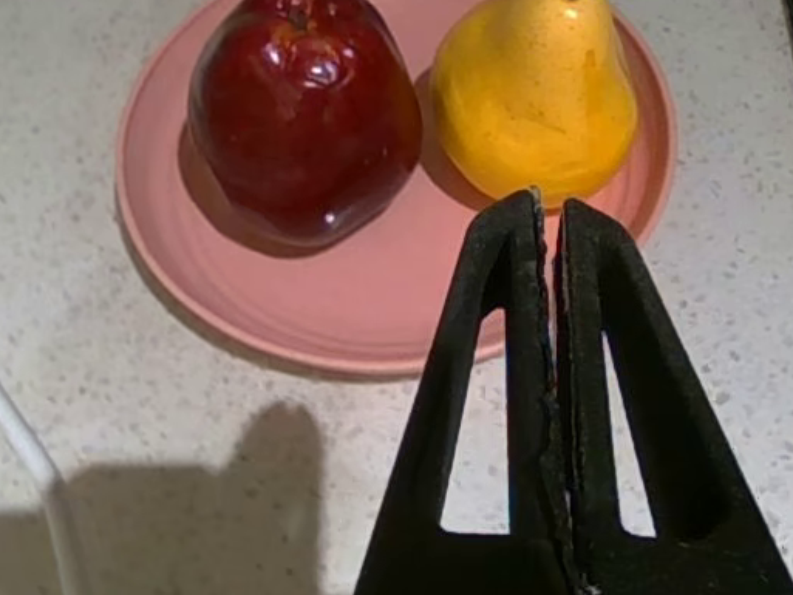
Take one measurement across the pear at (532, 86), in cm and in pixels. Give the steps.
True size ≈ 6.7 cm
Endpoints: (431, 100), (627, 74)
Size in pixels = sqrt((627 - 431)^2 + (100 - 74)^2) = 198 px
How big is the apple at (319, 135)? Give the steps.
True size ≈ 8.1 cm
Endpoints: (239, 1), (370, 219)
Size in pixels = sqrt((370 - 239)^2 + (219 - 1)^2) = 254 px
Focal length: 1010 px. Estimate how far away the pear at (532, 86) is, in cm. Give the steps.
Depth = focal length * true size / size in pixels = 1010 * 6.7 / 198 = 34.2 cm
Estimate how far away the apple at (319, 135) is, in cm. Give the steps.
Depth = focal length * true size / size in pixels = 1010 * 8.1 / 254 = 32.2 cm
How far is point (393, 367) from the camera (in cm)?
33.0
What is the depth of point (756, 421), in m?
0.336
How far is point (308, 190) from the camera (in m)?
0.321
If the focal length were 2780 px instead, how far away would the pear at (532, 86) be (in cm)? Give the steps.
Depth = focal length * true size / size in pixels = 2780 * 6.7 / 198 = 94.1 cm
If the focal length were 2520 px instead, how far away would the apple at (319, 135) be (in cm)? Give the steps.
Depth = focal length * true size / size in pixels = 2520 * 8.1 / 254 = 80.4 cm
